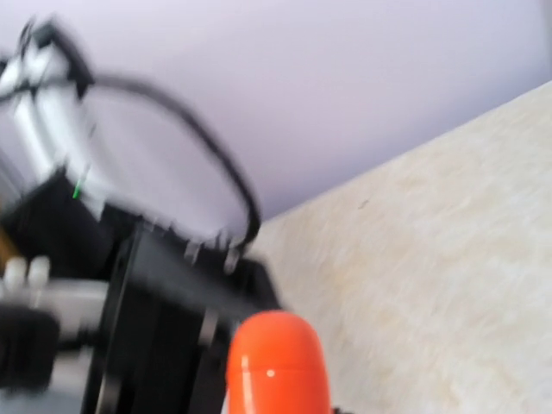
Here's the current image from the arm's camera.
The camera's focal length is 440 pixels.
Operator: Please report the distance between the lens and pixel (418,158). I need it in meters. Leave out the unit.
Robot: 0.712
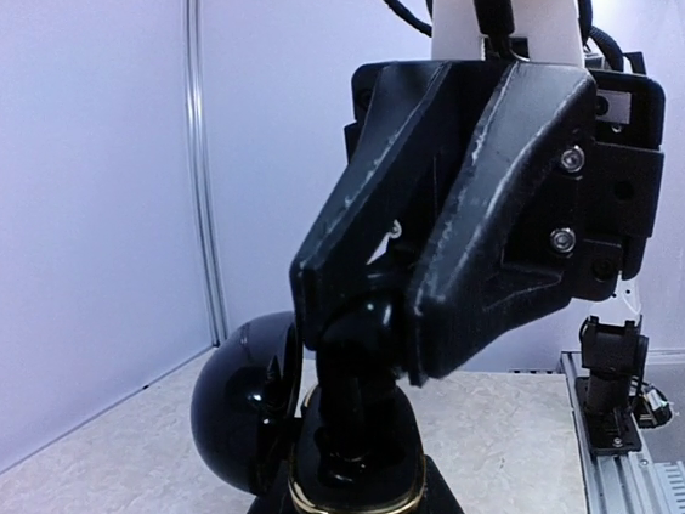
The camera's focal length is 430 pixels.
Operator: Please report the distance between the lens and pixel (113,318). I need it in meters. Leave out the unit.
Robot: 0.693
